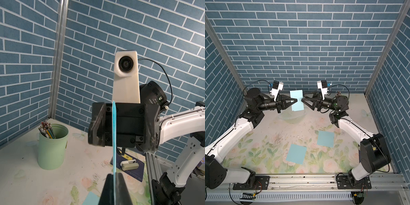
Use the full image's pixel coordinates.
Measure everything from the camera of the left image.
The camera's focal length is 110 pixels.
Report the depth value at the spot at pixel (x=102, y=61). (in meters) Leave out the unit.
0.673
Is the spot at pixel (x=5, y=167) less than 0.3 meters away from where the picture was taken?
no
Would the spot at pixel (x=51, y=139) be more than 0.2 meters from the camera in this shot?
yes
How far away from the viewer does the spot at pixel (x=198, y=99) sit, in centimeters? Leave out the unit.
58.4
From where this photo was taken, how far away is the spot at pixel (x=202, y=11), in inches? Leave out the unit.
19.2
